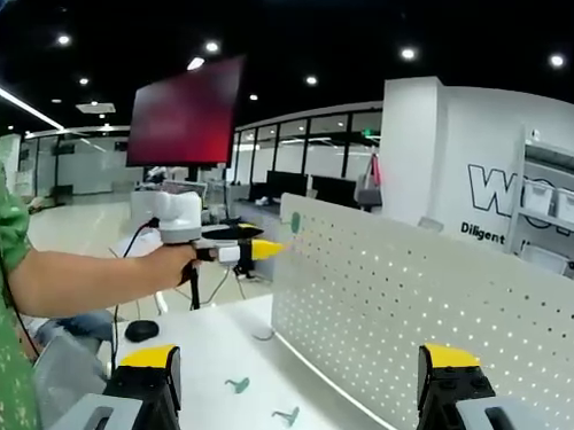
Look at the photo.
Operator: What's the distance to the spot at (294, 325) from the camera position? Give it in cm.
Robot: 52.5cm
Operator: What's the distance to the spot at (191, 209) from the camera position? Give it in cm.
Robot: 32.9cm
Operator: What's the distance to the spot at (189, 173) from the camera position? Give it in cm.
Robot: 88.7cm
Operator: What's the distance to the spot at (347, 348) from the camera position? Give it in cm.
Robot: 39.1cm
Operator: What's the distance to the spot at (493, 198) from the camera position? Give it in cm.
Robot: 180.5cm
